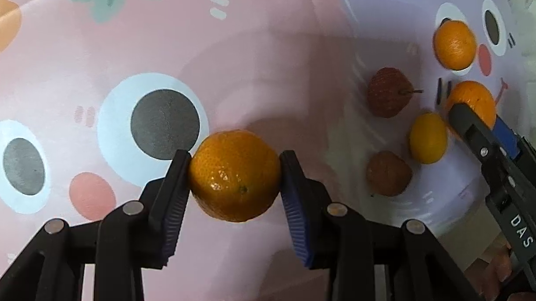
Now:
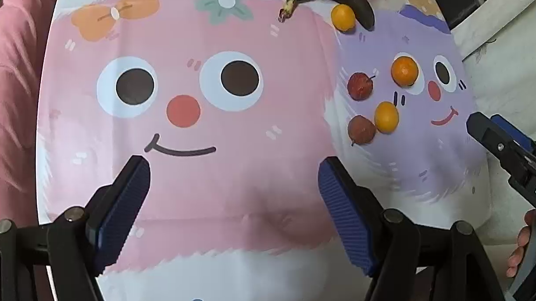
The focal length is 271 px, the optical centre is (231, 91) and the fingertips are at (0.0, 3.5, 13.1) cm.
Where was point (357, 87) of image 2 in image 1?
[386, 96]
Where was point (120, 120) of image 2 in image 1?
[24, 217]
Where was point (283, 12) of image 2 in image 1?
out of view
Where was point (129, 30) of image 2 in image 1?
out of view
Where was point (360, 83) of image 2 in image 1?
[390, 90]
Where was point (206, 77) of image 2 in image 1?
[109, 135]
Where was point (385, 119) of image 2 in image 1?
[429, 144]
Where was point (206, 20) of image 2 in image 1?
[90, 20]
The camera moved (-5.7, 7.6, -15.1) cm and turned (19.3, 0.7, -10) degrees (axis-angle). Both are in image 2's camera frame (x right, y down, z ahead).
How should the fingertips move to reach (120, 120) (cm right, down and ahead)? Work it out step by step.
Match in image 1: (24, 217)
Lens distortion: too large to triangulate
Depth by eye ≈ 25.5 cm
Right of the camera ≈ -11.1 cm
Down from the camera ≈ 2.9 cm
Offset = (right, down, depth) - fingertips = (-11.1, 2.9, 25.5) - (0.0, 3.5, 13.1) = (-11.1, -0.6, 12.4) cm
Would the fingertips close on that exact spot? no
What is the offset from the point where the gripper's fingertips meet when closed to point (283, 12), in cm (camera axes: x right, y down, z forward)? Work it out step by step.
Match in image 1: out of view, so can't triangulate
Depth by eye ≈ 31.8 cm
Right of the camera ≈ 6.3 cm
Down from the camera ≈ -9.6 cm
Offset = (right, down, depth) - fingertips = (6.3, -9.6, 31.8) - (0.0, 3.5, 13.1) = (6.3, -13.1, 18.7) cm
Would the fingertips close on that exact spot? no
